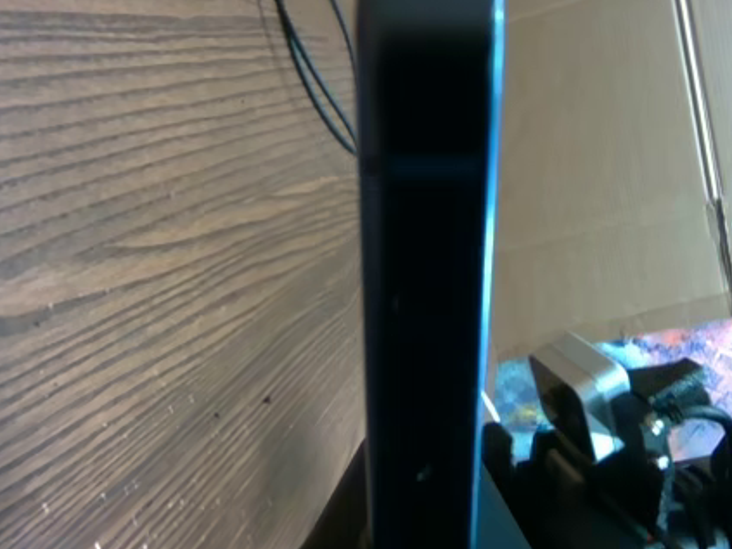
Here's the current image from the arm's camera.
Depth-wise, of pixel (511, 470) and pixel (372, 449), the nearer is pixel (372, 449).
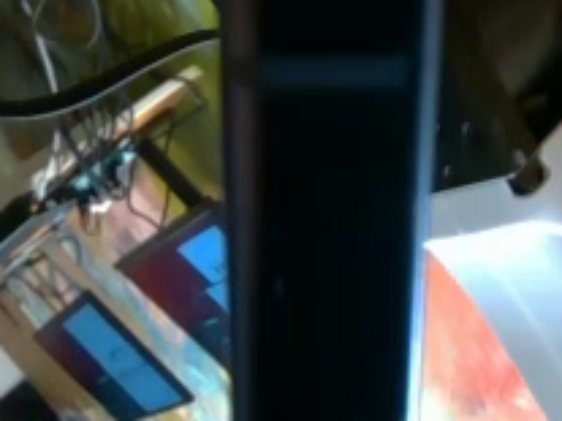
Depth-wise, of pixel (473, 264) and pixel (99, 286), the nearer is pixel (473, 264).
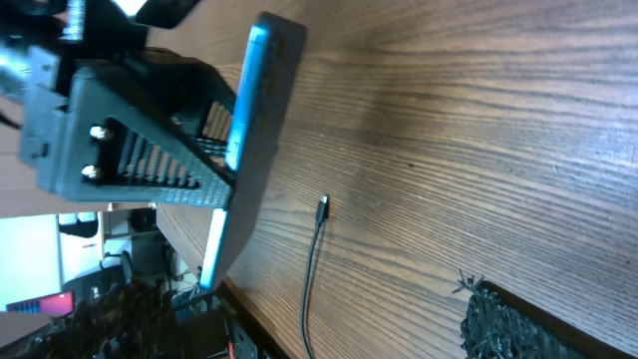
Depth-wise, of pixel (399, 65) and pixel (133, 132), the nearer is pixel (133, 132).
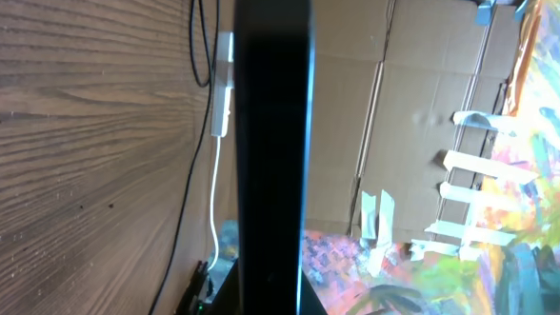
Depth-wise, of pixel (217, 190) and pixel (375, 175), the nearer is pixel (217, 190).
